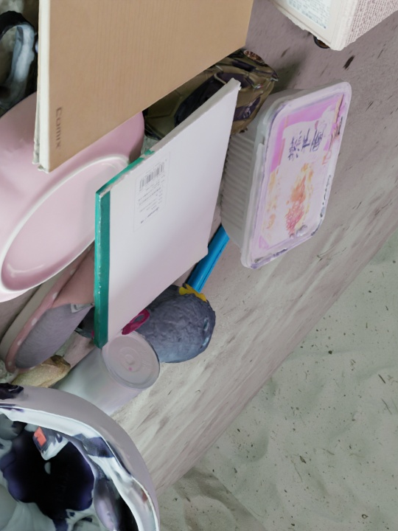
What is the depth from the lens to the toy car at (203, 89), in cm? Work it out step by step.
Edges: (151, 138), (267, 64)
True size parallel to the image plane ~ 10.9 cm
Size in pixels = sqrt((267 - 151)**2 + (138 - 64)**2) = 138 px
Focal length ~ 680 px
Depth = focal length * true size / size in pixels = 680 * 10.9 / 138 = 53.7 cm
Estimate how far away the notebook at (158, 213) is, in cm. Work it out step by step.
Edges: (236, 81), (99, 346)
True size parallel to the image plane ~ 23.9 cm
Size in pixels = sqrt((236 - 99)**2 + (346 - 81)**2) = 298 px
Depth = focal length * true size / size in pixels = 680 * 23.9 / 298 = 54.5 cm
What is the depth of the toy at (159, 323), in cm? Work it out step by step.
Edges: (77, 332), (204, 295)
True size parallel to the image plane ~ 16.3 cm
Size in pixels = sqrt((204 - 77)**2 + (332 - 295)**2) = 132 px
Depth = focal length * true size / size in pixels = 680 * 16.3 / 132 = 84.0 cm
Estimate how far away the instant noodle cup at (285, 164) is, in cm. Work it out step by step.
Edges: (297, 89), (257, 268)
True size parallel to the image plane ~ 18.2 cm
Size in pixels = sqrt((297 - 257)**2 + (268 - 89)**2) = 183 px
Depth = focal length * true size / size in pixels = 680 * 18.2 / 183 = 67.6 cm
